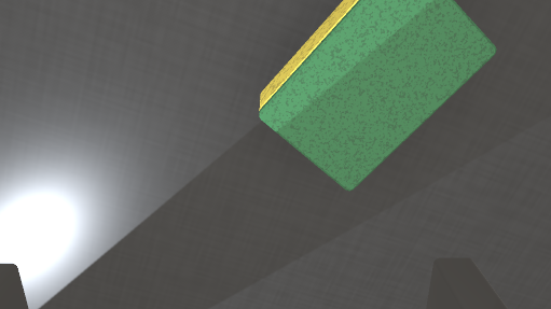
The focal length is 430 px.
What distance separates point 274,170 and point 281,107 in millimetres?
58

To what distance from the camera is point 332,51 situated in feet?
0.560

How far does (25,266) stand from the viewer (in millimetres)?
250

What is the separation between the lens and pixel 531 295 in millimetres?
264

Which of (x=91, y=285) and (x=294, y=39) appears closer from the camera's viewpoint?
(x=294, y=39)

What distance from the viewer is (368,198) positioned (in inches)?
9.32

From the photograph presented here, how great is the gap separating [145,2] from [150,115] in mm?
53

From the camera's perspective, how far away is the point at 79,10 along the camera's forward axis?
0.198m

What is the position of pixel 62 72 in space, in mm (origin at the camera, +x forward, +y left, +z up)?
(209, 101, 39)

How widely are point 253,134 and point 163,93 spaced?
49 millimetres

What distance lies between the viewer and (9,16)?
0.199 metres

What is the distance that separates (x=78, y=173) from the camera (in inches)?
9.00

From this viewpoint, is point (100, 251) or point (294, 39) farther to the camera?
point (100, 251)

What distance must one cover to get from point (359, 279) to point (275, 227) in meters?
0.062

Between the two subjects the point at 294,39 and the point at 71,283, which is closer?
the point at 294,39

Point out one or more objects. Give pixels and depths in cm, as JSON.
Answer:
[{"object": "sponge", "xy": [374, 71], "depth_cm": 17.4}]

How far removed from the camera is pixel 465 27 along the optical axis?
0.551 feet

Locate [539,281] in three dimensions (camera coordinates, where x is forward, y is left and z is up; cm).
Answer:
(26.0, -16.1, -7.7)
